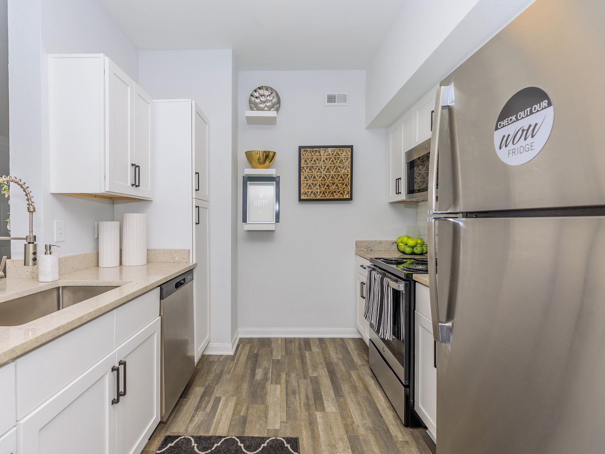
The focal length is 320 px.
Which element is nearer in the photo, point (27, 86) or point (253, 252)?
point (27, 86)

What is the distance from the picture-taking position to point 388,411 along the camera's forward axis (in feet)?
7.06

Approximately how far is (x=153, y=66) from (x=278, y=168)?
1.52 metres

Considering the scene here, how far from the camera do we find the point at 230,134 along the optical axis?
298 cm

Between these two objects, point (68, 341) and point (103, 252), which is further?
point (103, 252)

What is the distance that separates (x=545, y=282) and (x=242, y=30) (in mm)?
2864

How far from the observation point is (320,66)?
3.38 metres

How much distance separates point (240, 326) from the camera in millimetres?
3496

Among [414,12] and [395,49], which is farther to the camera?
[395,49]

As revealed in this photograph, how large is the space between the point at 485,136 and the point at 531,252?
32 centimetres

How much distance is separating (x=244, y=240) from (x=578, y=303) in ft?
10.1

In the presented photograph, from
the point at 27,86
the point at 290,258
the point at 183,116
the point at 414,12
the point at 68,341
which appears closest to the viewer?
the point at 68,341

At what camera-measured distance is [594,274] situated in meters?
0.58

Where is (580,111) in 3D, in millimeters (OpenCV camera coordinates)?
(488, -203, 590)

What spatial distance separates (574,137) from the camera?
603 millimetres

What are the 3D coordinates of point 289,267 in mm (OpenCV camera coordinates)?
(-150, 442, 3518)

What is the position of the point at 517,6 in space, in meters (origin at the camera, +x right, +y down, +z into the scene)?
(0.92, -0.94, 1.43)

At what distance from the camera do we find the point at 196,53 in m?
2.98

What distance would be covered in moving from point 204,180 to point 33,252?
1507 mm

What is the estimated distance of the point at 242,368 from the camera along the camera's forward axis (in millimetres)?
2734

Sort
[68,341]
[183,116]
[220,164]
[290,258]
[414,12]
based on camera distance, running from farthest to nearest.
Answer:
[290,258] → [220,164] → [183,116] → [414,12] → [68,341]

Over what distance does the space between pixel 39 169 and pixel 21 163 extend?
104 mm

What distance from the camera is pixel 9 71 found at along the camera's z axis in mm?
1679
